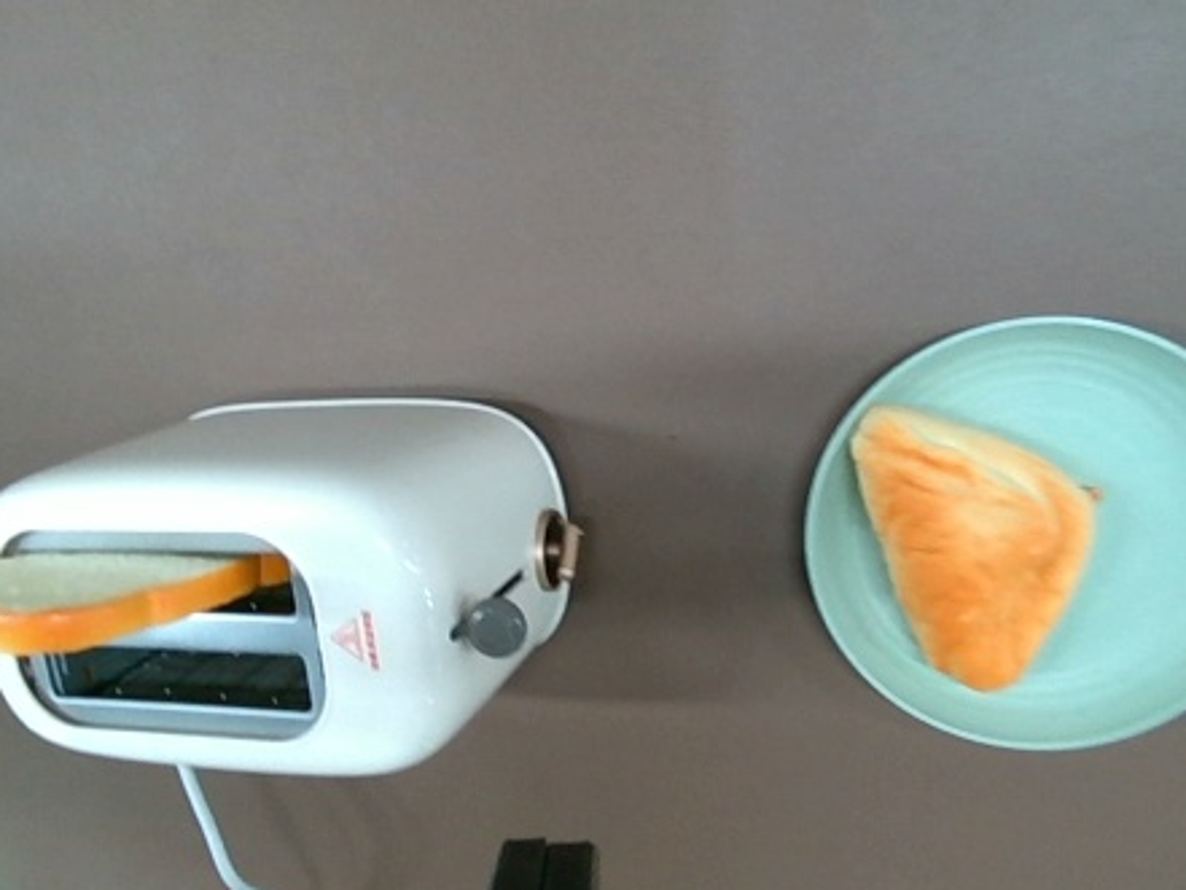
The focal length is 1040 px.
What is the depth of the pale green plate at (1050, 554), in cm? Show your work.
True span ≈ 19.8 cm
Edges: (1050, 318), (1050, 748)
Apparent span = 748 - 318 = 430 px
Distance from the camera = focal length * true span / apparent span = 1040 * 19.8 / 430 = 47.9 cm
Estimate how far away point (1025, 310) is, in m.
0.447
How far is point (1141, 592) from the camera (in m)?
0.460
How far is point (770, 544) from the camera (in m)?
0.506
